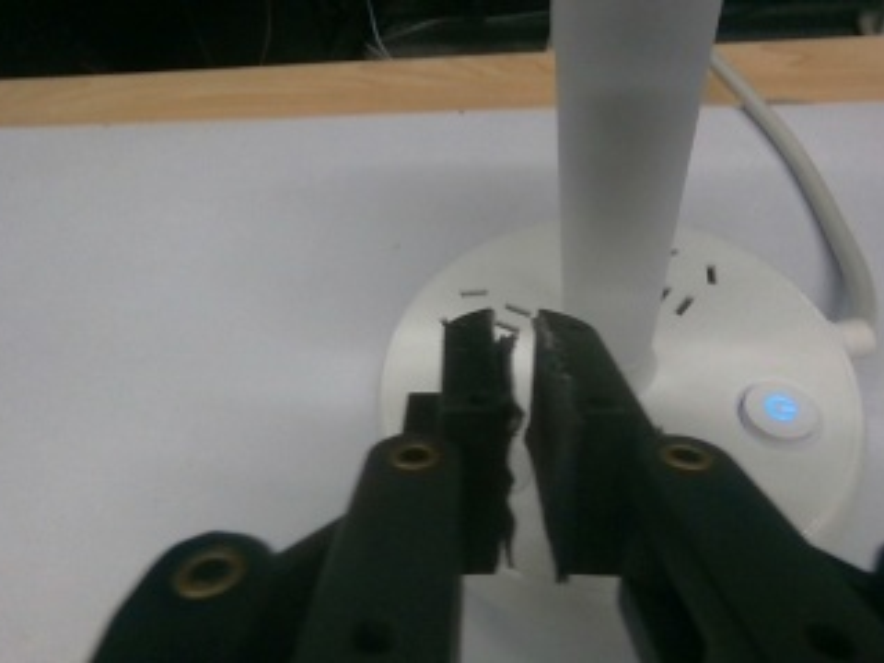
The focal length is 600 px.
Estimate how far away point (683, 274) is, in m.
0.165
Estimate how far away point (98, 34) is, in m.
1.149
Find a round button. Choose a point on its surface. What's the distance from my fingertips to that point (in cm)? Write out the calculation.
Where the fingertips would meet: pixel (502, 366), depth ~ 11.2 cm
Round button: pixel (780, 410), depth ~ 13.5 cm
Forward = object depth - fingertip depth = 13.5 - 11.2 = 2.3 cm
Right of the fingertips ~ 6.4 cm
Down from the fingertips ~ 1.1 cm
Distance = sqrt(forward**2 + right**2 + down**2) = sqrt(2.3**2 + 6.4**2 + 1.1**2) = 6.9 cm
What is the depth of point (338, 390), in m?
0.193
